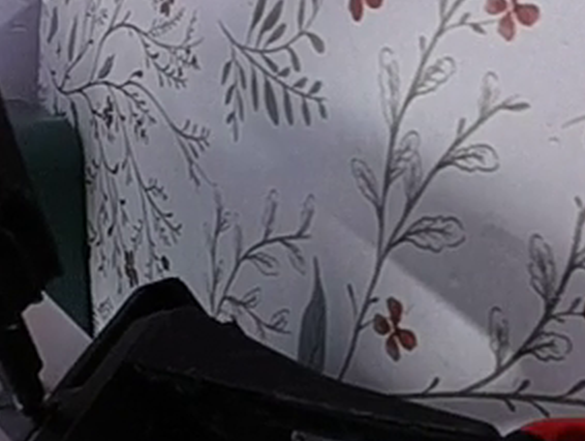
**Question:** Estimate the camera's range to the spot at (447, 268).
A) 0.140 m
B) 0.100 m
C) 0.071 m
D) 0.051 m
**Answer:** A)

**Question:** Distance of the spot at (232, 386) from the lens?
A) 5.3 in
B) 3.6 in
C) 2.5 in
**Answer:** A)

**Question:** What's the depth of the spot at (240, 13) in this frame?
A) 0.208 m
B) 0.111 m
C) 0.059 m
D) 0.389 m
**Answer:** A)

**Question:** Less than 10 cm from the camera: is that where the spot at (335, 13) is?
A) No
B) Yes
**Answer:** A)

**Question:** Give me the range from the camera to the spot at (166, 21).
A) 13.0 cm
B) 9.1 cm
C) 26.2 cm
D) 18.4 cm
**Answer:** C)

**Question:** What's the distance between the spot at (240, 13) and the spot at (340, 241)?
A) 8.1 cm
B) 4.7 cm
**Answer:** A)

